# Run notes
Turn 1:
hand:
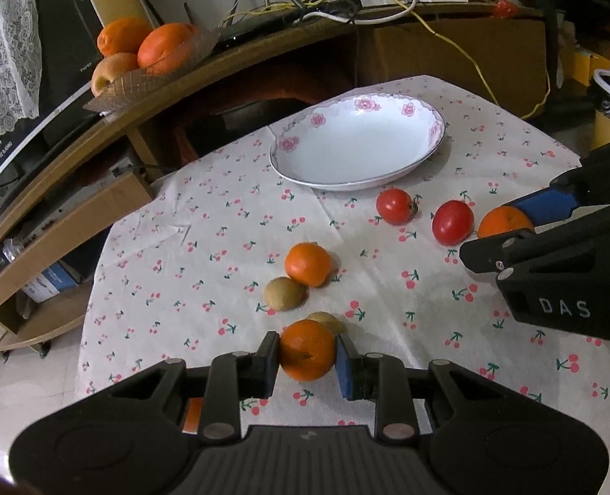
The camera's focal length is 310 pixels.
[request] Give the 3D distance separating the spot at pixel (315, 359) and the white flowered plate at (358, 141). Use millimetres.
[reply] 262 millimeters
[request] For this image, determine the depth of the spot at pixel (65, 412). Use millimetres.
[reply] 51 millimeters
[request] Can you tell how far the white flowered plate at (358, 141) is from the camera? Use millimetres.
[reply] 326 millimeters
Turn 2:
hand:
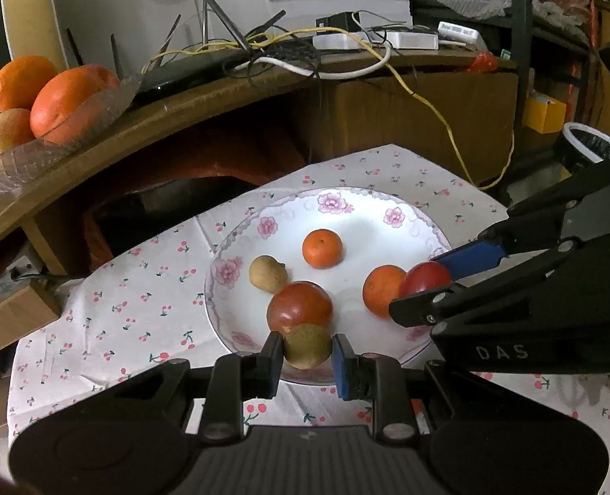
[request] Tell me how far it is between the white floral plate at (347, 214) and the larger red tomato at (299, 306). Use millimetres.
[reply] 120 millimeters
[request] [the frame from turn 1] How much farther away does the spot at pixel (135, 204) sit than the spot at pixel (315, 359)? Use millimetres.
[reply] 270 millimeters
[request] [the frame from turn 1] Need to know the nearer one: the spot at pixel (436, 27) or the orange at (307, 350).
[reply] The orange at (307, 350)
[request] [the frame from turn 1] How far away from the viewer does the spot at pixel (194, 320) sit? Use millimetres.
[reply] 237 millimeters
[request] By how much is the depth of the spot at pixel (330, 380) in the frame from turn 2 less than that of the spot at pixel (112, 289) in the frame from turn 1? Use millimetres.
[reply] 144 millimeters
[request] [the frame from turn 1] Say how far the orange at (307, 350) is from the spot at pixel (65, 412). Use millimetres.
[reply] 106 millimeters
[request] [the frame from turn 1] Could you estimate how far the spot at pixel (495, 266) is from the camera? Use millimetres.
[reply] 126 millimeters
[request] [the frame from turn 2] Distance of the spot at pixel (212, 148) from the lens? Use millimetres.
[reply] 376 millimeters
